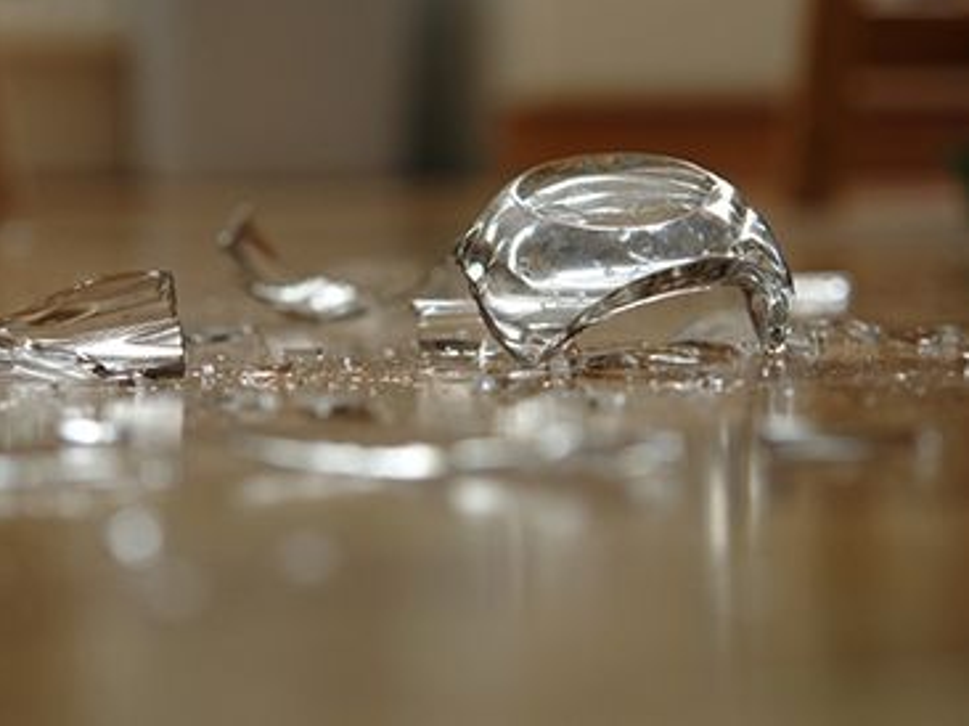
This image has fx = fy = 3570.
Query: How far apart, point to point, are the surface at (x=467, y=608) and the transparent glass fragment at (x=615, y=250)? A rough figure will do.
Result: ~221mm
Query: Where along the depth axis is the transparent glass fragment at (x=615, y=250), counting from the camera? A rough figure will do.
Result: ~702mm
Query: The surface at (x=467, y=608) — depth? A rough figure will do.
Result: ~490mm
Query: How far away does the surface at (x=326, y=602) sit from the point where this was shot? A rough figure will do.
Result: ~492mm
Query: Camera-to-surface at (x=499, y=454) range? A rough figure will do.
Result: ~588mm
